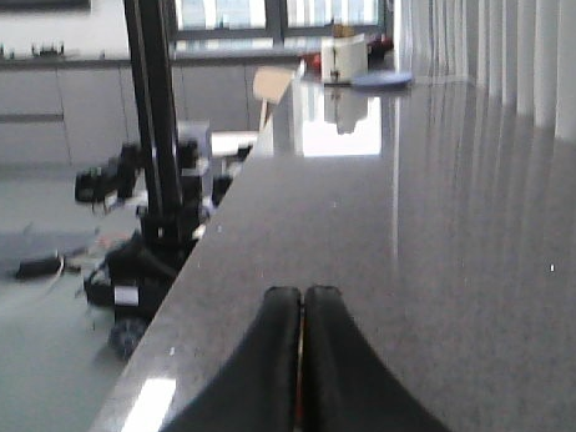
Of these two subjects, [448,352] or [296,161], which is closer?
[448,352]

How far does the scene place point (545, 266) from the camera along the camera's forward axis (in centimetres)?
71.1

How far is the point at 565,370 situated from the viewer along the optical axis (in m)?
0.527

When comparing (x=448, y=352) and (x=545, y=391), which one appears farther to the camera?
(x=448, y=352)

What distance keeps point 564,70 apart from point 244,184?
0.721 meters

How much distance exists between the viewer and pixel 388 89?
7.011 feet

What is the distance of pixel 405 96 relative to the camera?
1945 millimetres

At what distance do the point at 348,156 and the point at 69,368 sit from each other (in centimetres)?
132.4

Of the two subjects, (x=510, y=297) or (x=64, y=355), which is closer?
(x=510, y=297)

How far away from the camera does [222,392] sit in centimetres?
8.3

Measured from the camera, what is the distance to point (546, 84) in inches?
55.14

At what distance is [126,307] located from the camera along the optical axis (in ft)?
6.987

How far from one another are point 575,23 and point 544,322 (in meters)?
0.864

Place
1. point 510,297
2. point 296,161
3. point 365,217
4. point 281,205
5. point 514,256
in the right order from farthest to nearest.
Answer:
point 296,161 > point 281,205 > point 365,217 > point 514,256 > point 510,297

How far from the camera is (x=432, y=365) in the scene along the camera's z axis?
0.543 m

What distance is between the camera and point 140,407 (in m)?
0.507

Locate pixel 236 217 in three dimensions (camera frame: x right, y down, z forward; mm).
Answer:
(-78, 3, 931)

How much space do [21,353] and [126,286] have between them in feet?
1.432

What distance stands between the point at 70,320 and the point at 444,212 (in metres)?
1.856

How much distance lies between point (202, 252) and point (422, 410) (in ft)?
2.430

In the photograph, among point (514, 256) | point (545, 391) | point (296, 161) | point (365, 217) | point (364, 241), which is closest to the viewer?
point (545, 391)

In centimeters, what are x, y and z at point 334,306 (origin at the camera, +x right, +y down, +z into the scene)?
(0.8, 1.6, 11.0)

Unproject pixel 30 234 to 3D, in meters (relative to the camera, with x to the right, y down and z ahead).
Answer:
(-1.364, 0.092, 3.334)
